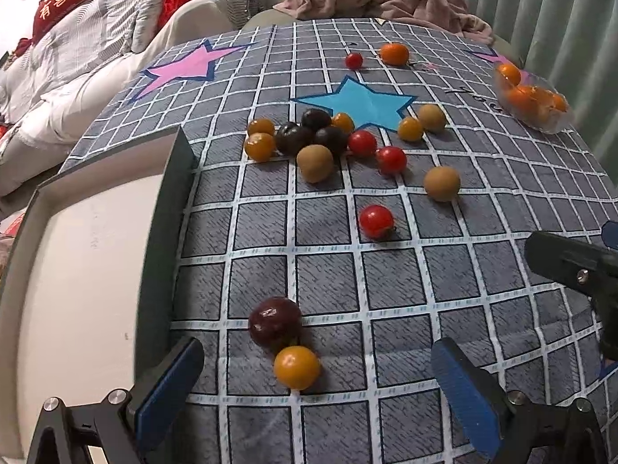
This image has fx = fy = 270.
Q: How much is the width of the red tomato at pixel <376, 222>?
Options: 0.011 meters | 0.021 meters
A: 0.021 meters
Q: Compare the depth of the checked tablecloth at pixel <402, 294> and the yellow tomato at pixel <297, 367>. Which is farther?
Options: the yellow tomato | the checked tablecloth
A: the checked tablecloth
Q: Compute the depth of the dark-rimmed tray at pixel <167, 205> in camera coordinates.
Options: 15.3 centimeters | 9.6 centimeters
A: 15.3 centimeters
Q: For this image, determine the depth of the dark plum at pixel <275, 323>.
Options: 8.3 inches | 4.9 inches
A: 4.9 inches
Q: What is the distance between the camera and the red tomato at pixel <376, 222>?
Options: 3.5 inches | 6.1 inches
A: 6.1 inches
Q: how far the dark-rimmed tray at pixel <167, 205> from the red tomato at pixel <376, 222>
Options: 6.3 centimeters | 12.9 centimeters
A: 12.9 centimeters
